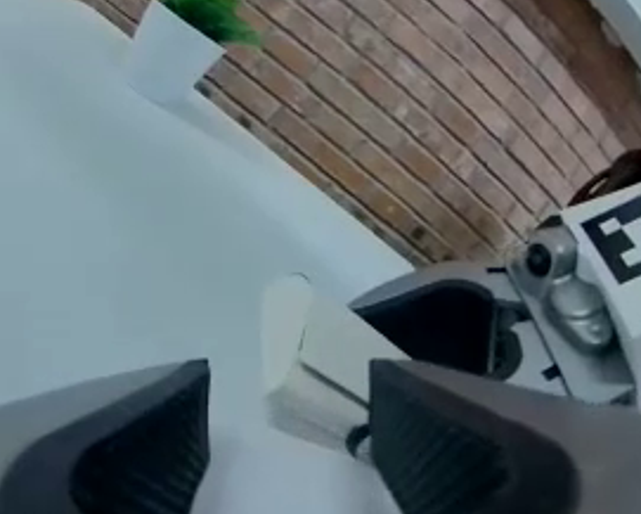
Range to the spot at pixel (x=353, y=294)? (Unit: centimeters) Tell me briefly.
=> About 35.3 cm.
Can the camera see the small potted plant right now?
=> Yes
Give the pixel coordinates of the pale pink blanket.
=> This image doesn't seem to have a pale pink blanket in it.
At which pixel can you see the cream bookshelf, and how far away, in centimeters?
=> I don't see any cream bookshelf in this image.
